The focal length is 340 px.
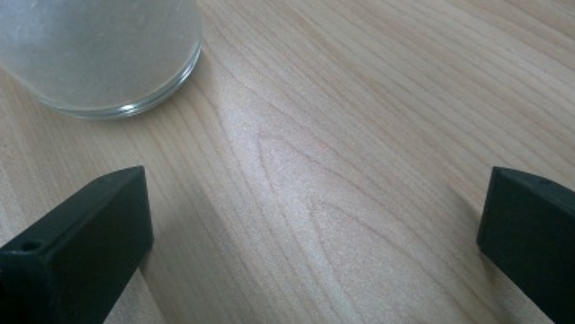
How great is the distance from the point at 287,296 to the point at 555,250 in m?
0.067

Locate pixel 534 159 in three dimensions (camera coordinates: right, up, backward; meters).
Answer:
(0.090, 0.001, -0.125)

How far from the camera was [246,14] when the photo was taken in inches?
6.16

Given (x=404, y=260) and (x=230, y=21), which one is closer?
(x=404, y=260)

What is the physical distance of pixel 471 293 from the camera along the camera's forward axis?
104mm

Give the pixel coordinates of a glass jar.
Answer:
(84,38)

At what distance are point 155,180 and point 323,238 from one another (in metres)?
0.062

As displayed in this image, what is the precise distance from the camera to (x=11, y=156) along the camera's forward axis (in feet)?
0.404

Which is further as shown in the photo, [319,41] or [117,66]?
[319,41]

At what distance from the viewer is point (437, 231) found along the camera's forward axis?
0.113m

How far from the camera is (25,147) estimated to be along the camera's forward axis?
0.125m

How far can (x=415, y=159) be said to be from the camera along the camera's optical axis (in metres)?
0.125

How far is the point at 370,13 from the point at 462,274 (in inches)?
4.66

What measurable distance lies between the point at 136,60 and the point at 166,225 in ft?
0.178

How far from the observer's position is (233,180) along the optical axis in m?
0.120

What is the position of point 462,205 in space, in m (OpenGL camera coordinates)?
(0.059, -0.015, -0.117)

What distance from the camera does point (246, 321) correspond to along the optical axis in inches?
3.93
